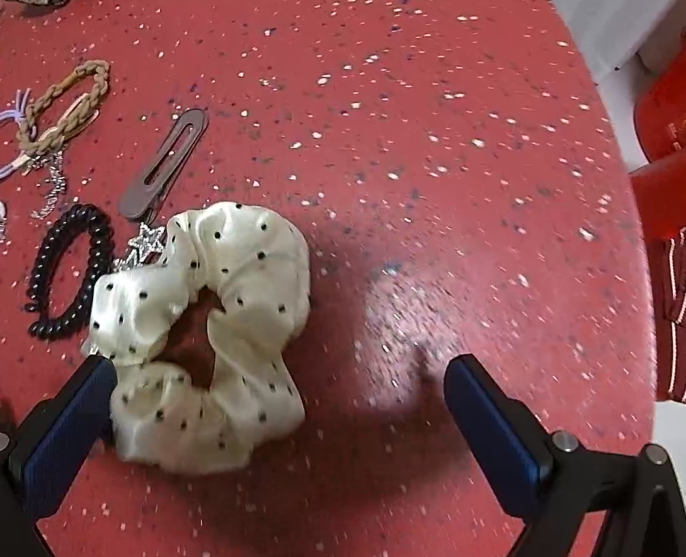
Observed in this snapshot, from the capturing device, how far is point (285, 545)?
0.428 feet

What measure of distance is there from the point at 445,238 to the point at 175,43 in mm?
155

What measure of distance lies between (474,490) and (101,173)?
0.210 m

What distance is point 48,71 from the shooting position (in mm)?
151

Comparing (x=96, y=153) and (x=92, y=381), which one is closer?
(x=92, y=381)

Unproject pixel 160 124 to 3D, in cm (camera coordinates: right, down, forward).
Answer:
(-7.9, -6.8, 14.7)

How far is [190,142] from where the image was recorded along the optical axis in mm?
144

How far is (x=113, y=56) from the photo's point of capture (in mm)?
151

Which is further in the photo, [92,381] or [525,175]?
[525,175]

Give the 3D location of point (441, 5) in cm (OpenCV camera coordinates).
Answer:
(5.6, -13.5, 15.7)

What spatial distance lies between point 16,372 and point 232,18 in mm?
206

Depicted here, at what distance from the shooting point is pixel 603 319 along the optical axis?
14.3cm

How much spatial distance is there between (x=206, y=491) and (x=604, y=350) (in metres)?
0.177

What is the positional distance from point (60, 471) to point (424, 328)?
4.87 inches

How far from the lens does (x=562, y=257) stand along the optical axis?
0.145 m

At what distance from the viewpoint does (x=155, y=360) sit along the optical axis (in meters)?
0.136

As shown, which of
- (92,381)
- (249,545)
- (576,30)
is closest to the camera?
(92,381)

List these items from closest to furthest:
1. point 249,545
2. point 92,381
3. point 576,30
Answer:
point 92,381 < point 249,545 < point 576,30

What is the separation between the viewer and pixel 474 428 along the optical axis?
3.72 inches

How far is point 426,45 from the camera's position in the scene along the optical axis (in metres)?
0.154

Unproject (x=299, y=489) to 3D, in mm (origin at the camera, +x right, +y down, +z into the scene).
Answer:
(-14, 81, 133)

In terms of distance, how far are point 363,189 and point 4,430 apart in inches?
8.27
